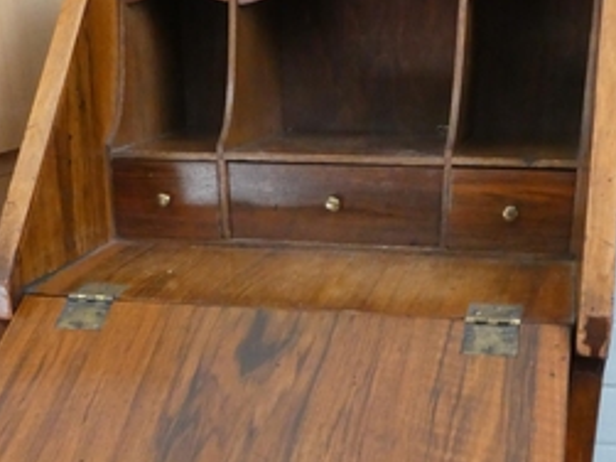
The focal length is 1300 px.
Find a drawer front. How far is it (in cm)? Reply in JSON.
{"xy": [334, 202], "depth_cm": 113.6}
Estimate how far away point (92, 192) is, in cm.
115.5
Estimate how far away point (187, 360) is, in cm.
100.9
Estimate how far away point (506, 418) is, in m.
0.939
